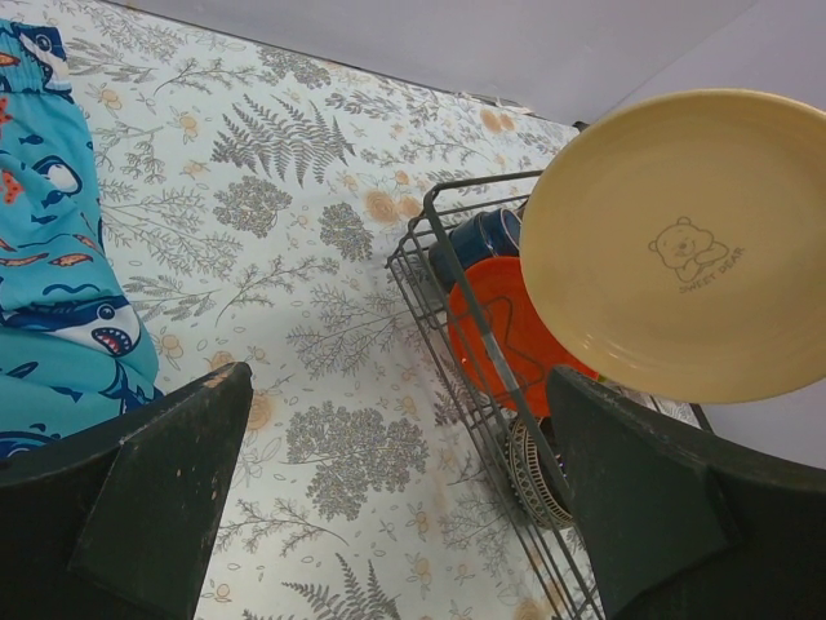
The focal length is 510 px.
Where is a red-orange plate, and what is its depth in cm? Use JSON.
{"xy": [532, 351], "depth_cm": 45.9}
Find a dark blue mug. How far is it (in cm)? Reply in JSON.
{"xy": [488, 235], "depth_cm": 45.8}
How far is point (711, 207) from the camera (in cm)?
29.2
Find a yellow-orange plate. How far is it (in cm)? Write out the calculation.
Position in the image: (675, 222)
Opposite edges: (673, 96), (673, 397)
Size in pixels = 397 - 96 = 301 px
Real size: about 18.6 cm
Distance from the camera = focal length * real size / size in pixels = 510 * 18.6 / 301 = 31.5 cm
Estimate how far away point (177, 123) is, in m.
0.414
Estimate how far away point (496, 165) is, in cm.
68.0
